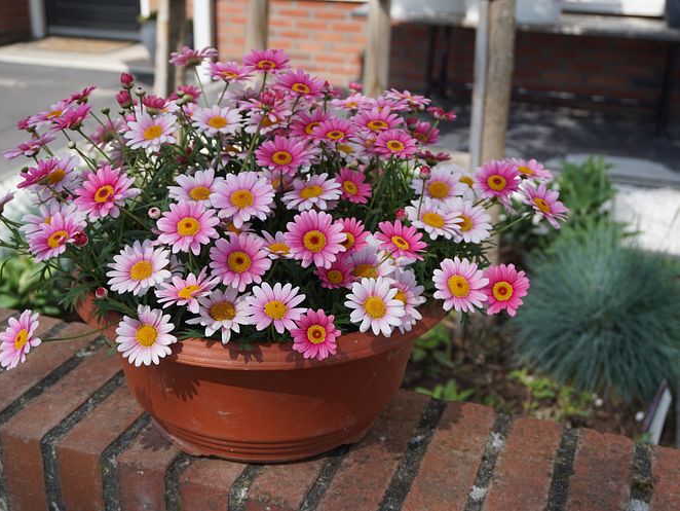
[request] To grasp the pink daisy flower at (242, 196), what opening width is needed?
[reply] 52 millimetres.
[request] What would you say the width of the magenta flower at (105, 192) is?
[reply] 51 millimetres.
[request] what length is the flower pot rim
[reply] 286 millimetres.
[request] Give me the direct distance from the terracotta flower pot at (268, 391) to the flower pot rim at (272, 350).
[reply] 48 millimetres.
